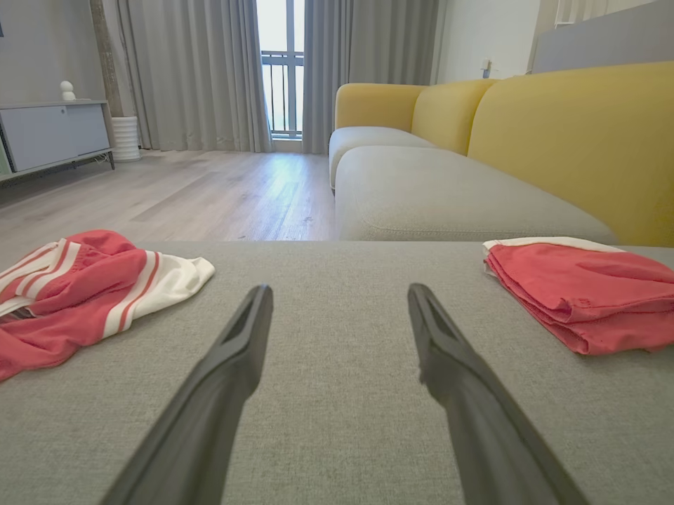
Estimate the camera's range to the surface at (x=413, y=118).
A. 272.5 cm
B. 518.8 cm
A. 272.5 cm
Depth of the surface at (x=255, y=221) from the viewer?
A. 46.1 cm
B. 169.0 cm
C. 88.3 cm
B. 169.0 cm
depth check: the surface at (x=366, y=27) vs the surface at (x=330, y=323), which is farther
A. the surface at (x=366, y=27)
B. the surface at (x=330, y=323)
A. the surface at (x=366, y=27)
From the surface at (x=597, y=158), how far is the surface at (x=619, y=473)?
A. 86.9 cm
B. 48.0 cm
A. 86.9 cm
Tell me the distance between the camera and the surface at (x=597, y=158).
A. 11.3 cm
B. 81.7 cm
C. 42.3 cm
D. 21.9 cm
B. 81.7 cm
